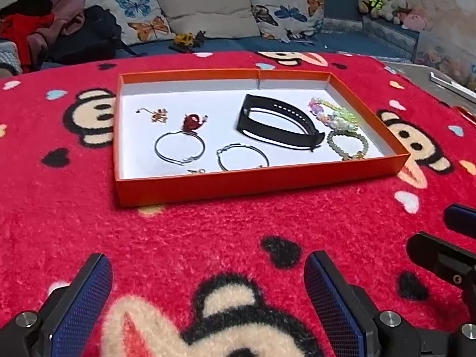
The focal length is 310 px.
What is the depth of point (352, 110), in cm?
37.8
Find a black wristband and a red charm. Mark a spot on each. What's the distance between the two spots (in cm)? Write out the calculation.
Black wristband: at (310, 139), depth ≈ 30.8 cm
Red charm: at (193, 121), depth ≈ 32.2 cm
Difference across the image ≈ 12.4 cm
Depth difference = 32.2 - 30.8 = 1.4 cm
Distance = √(difference across the image² + depth difference²) = √(12.4² + 1.4²) = 12.5 cm
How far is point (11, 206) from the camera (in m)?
0.236
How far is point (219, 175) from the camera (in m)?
0.243
